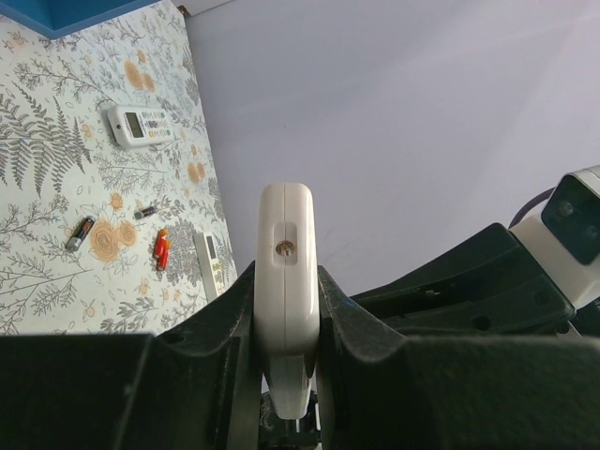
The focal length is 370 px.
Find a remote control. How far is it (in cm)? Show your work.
Location: (138, 126)
Edges: (137, 106), (144, 145)
Span in pixels = √((144 − 137)² + (145 − 106)²) = 40 px
Actual span ≈ 5.2 cm
Depth = focal length × actual span / span in pixels = 370 × 5.2 / 40 = 48.1 cm
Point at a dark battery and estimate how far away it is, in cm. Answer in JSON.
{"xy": [73, 243], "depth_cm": 33.0}
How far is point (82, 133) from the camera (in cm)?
38.6
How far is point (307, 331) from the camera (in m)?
0.088
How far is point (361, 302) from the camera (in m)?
0.206
